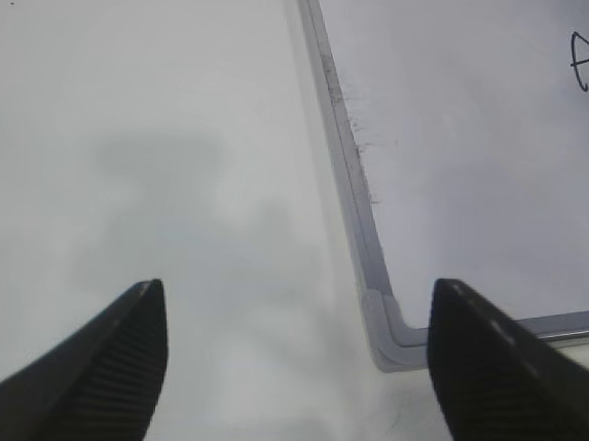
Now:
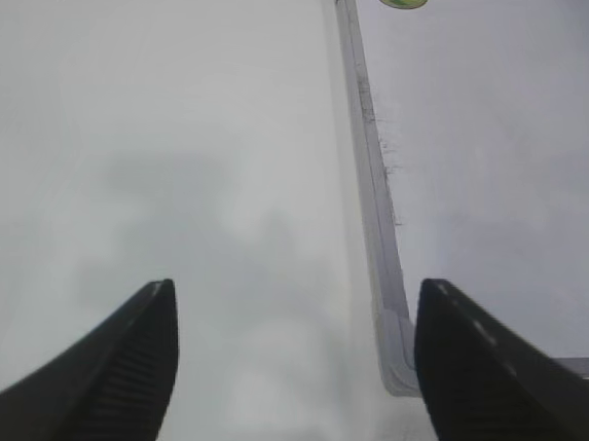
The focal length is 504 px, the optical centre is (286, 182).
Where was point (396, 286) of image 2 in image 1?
[377, 264]
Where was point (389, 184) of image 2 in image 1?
[362, 163]
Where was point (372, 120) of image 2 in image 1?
[340, 99]
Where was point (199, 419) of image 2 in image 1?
[197, 420]
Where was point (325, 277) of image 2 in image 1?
[307, 263]
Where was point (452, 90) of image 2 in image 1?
[417, 59]
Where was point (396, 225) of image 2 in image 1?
[372, 203]
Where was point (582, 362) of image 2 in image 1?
[564, 318]
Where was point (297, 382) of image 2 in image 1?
[289, 371]
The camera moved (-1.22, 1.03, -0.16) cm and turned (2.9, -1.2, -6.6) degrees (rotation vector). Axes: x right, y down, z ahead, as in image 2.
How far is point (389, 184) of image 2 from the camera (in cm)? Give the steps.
In image 1: (362, 163)
Lens distortion: small
Corrected for the turn = (362, 163) rotated by (-2.9, 1.2, 6.6) degrees = (373, 198)
Shift in x = 373 − 389 = -16 px
Pixels from centre = 373 − 286 = 87 px
Depth = (focal length × move right − pixels from centre × move ahead) / shift = (504 × (-1.22) − 87 × (-0.16)) / (-16) = (-614.88 − (-13.92)) / (-16) = -600.96 / (-16) = 37.6 cm
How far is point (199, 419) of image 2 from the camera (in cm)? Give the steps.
In image 1: (197, 420)
Lens distortion: small
Corrected for the turn = (197, 420) rotated by (-2.9, 1.2, 6.6) degrees = (177, 439)
Shift in x = 177 − 199 = -22 px
Pixels from centre = 177 − 286 = -109 px
Depth = (focal length × move right − pixels from centre × move ahead) / shift = (504 × (-1.22) − (-109) × (-0.16)) / (-22) = (-614.88 − 17.44) / (-22) = -632.32 / (-22) = 28.7 cm
